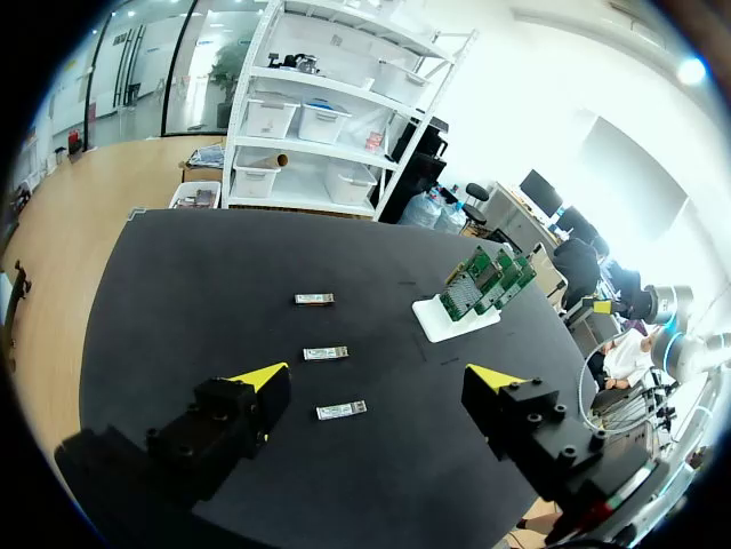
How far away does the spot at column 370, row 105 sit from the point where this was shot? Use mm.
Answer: 1505 mm
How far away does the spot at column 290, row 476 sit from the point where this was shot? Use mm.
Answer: 170 mm
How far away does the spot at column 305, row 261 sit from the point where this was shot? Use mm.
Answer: 380 mm
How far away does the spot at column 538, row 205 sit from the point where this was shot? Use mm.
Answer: 2430 mm
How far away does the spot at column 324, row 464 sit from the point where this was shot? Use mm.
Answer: 194 mm
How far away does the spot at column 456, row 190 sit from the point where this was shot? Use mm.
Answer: 2375 mm
